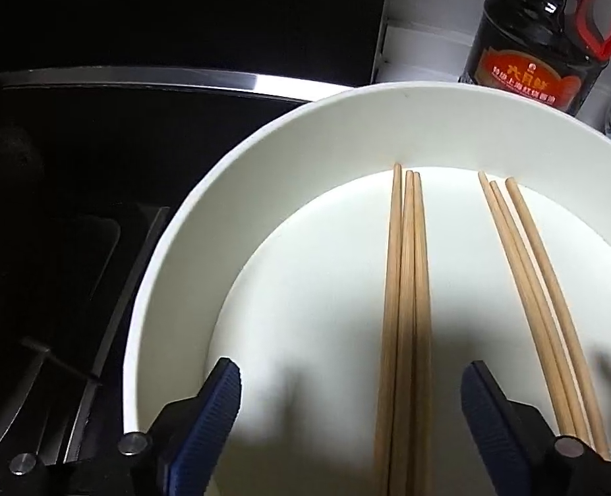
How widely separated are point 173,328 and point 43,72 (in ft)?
1.27

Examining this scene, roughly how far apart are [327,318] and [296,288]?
0.02 metres

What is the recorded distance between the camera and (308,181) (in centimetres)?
20.6

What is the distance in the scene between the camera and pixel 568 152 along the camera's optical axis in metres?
0.20

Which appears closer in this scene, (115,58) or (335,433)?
(335,433)

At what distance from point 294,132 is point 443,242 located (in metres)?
0.10

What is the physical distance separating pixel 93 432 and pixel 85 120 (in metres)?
0.26

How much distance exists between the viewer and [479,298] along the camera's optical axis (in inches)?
7.39

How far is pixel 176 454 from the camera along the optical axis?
7.3 centimetres

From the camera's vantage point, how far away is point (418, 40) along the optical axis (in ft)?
1.06

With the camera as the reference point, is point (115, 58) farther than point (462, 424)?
Yes

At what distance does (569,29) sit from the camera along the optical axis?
0.19 meters

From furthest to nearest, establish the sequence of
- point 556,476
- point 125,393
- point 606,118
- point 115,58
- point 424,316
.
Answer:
point 115,58, point 606,118, point 424,316, point 125,393, point 556,476

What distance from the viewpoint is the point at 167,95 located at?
320 millimetres

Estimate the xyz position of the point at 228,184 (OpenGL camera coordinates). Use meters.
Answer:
(-0.032, 0.026, -0.162)

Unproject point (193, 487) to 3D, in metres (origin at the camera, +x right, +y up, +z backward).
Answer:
(-0.026, -0.051, -0.074)

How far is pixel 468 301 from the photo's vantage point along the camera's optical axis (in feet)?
0.61

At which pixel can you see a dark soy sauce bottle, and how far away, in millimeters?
(555, 12), 188 millimeters

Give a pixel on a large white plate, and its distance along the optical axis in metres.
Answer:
(193, 276), 0.157 metres
